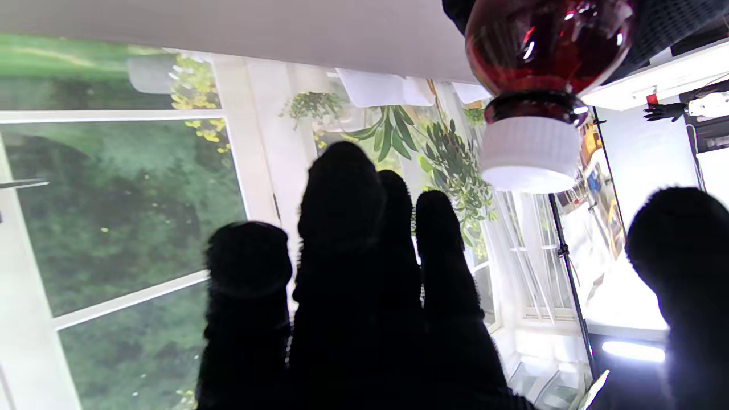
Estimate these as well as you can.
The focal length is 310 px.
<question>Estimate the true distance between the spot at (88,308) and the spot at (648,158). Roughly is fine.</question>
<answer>330 centimeters</answer>
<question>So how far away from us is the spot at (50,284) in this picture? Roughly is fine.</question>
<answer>31 centimeters</answer>
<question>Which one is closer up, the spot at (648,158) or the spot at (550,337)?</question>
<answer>the spot at (550,337)</answer>
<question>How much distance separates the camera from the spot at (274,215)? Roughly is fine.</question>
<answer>47 centimeters</answer>
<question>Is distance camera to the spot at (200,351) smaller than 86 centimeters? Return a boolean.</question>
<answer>true</answer>
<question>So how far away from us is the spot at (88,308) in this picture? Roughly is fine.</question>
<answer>33 centimeters</answer>
